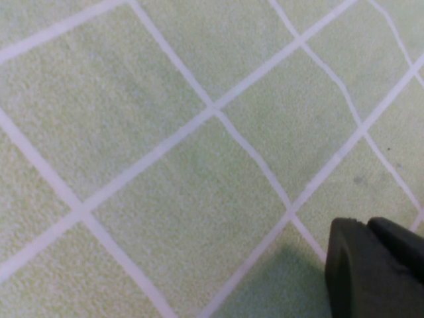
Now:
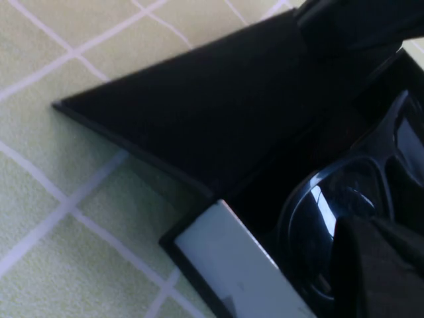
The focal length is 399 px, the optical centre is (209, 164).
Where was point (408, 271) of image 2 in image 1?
on the gripper
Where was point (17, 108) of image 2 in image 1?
[143, 194]
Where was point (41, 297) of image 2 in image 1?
out of view
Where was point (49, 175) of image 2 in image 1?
[169, 295]
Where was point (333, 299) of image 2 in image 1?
on the gripper
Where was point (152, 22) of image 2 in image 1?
[305, 59]
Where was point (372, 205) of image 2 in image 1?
out of view
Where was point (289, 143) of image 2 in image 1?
out of view
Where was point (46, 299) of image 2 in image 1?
out of view
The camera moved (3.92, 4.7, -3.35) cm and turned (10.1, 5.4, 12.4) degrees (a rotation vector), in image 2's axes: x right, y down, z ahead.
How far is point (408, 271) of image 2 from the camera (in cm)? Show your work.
In image 1: it moves with the camera, so can't triangulate
Depth ≈ 8.7 cm
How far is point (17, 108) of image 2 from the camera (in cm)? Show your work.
In image 1: (143, 194)
Lens distortion: small
Corrected for the turn = (143, 194) rotated by (-10.1, -5.4, -12.4) degrees = (117, 286)
Disparity in y = 286 − 108 = 178 px
Pixels from centre = 286 − 164 = 122 px
Depth = (focal length × move down − pixels from centre × move ahead) / disparity = (399 × 4.7 − 122 × (-3.35)) / 178 = (1875.3 − (-408.7)) / 178 = 2284 / 178 = 12.8 cm
